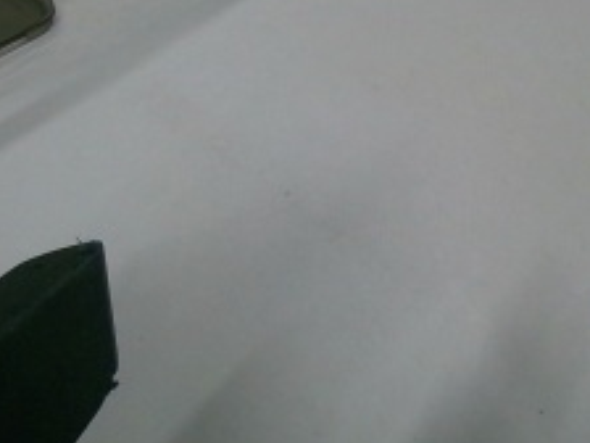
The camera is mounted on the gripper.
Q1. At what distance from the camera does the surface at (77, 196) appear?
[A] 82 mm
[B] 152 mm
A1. B

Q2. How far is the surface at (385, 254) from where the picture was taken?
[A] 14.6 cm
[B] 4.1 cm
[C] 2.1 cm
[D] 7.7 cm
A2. A

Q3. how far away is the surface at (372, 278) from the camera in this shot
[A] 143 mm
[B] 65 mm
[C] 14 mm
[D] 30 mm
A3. A

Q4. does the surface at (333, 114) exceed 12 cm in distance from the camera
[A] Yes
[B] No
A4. A

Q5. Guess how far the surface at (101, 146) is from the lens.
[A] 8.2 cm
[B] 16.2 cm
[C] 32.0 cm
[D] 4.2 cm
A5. B

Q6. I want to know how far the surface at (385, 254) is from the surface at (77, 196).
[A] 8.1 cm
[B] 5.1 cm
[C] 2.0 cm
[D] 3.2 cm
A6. A

